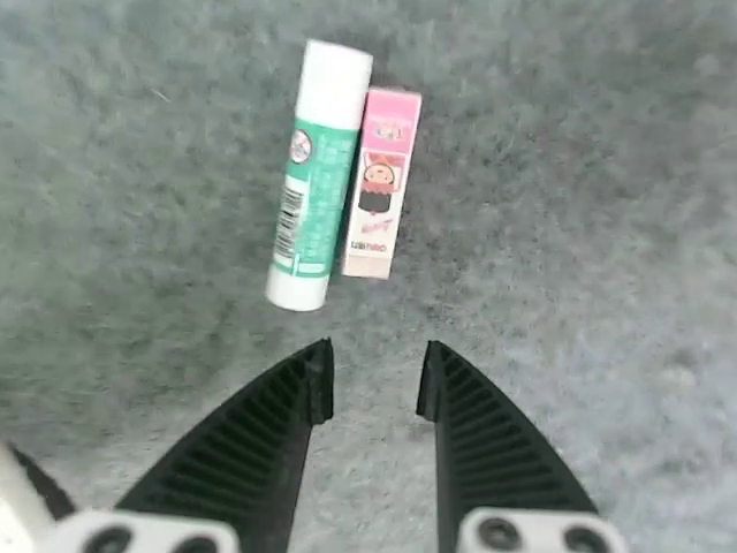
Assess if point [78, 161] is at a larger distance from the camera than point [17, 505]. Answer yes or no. No.
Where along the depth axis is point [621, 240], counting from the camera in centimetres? 19.7
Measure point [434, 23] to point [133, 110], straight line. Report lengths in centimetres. 9.8
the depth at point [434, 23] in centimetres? 16.4
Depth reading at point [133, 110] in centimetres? 16.2
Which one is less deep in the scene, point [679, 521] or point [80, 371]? point [80, 371]
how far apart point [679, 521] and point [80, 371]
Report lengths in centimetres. 27.7
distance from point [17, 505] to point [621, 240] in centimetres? 24.9
